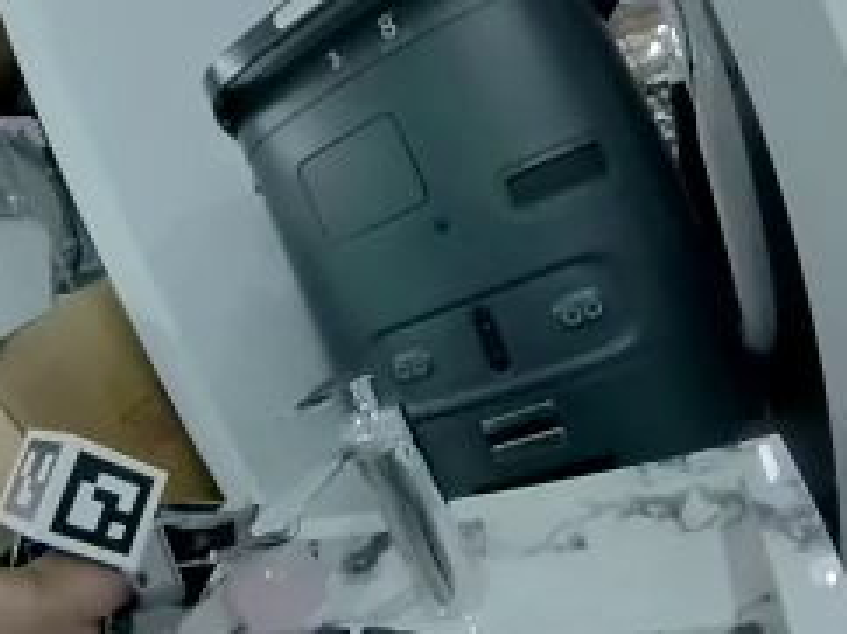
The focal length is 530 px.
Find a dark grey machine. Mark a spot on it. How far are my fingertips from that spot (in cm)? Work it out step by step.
Where the fingertips would meet: pixel (335, 614), depth ≈ 10.7 cm
Dark grey machine: pixel (467, 180), depth ≈ 60.3 cm
Ahead = object depth - fingertip depth = 60.3 - 10.7 = 49.6 cm
Right of the fingertips ≈ 12.5 cm
Down from the fingertips ≈ -27.3 cm
Distance = √(ahead² + right² + down²) = √(49.6² + 12.5² + (-27.3)²) = 58.0 cm
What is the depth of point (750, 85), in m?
0.379
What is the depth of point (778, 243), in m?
0.677
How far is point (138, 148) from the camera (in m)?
0.798
